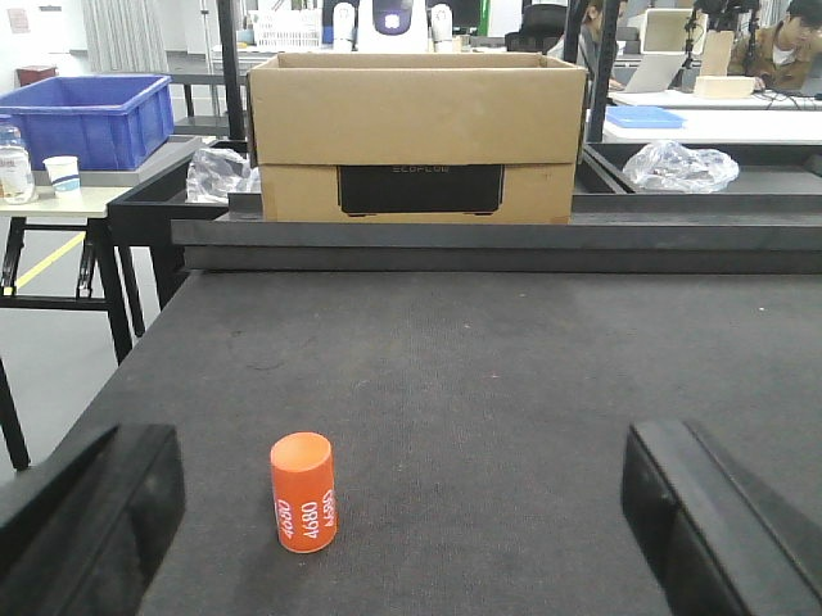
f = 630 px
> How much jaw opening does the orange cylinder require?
4.3 centimetres
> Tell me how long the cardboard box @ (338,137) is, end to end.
46.4 centimetres
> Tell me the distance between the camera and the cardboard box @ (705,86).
272.0 centimetres
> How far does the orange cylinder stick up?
7.8 centimetres
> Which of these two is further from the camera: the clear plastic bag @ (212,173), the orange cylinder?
the clear plastic bag
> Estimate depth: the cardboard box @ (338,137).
89.8 centimetres
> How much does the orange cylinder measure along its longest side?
9.0 centimetres
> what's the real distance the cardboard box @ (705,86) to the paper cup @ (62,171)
250.6 centimetres
